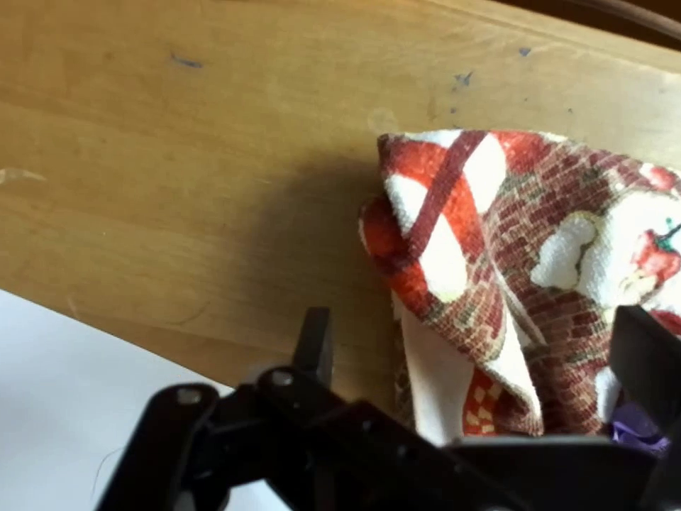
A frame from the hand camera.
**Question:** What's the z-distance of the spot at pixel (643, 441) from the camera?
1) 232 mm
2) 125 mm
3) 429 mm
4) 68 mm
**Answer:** 1

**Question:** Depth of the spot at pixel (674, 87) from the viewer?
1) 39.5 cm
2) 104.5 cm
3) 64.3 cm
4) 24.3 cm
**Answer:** 4

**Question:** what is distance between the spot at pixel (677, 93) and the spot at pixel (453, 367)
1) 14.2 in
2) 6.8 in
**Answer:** 2

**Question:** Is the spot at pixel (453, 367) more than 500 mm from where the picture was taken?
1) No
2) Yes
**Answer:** 1

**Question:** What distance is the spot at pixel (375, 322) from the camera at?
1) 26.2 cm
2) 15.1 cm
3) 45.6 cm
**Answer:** 1

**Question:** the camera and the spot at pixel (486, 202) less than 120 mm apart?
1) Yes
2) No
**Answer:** 2

